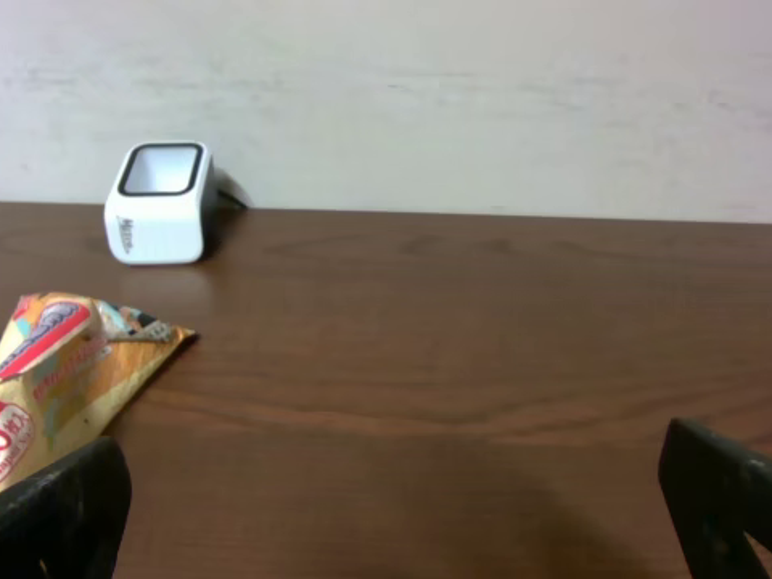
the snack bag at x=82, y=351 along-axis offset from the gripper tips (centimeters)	19.1
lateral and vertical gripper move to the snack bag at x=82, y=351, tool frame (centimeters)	left: 17.9, down: 9.1
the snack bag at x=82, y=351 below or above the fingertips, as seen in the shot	above
